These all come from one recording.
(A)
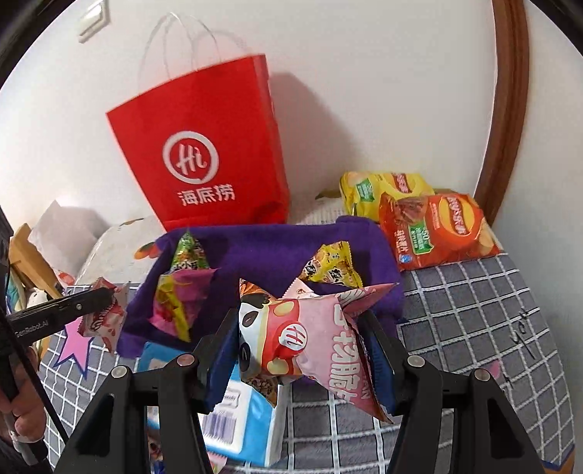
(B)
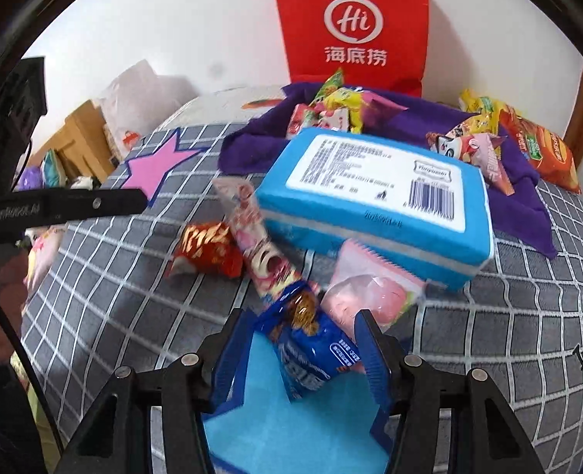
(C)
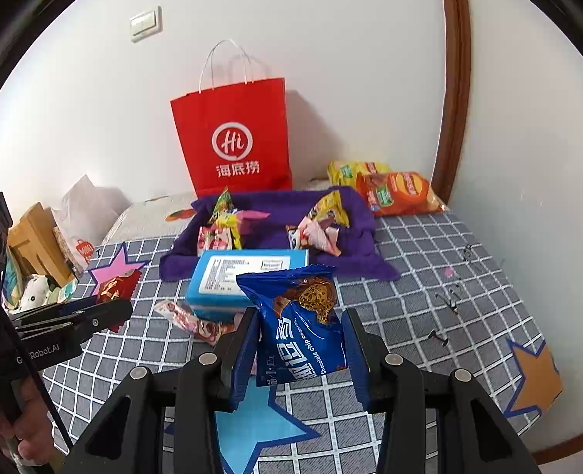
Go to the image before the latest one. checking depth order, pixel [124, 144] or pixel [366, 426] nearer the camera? pixel [366, 426]
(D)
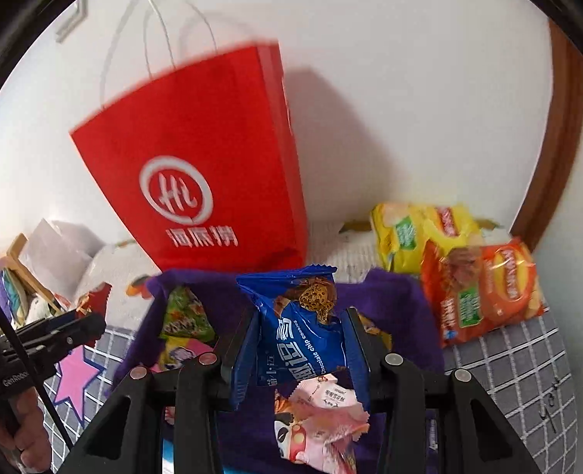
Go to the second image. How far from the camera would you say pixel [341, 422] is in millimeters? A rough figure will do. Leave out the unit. 104
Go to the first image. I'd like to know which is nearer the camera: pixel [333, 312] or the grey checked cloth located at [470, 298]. pixel [333, 312]
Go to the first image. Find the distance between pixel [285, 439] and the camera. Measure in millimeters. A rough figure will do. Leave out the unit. 169
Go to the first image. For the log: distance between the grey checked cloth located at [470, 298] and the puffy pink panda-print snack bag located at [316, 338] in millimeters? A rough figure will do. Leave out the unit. 283
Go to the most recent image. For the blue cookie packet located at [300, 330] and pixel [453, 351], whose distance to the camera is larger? pixel [453, 351]
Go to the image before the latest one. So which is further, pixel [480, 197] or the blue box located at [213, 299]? pixel [480, 197]
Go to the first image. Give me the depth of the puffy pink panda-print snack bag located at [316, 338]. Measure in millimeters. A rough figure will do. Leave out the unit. 84
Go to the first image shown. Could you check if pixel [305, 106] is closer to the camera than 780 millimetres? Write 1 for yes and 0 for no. 1
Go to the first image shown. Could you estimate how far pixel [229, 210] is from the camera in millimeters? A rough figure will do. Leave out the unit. 359
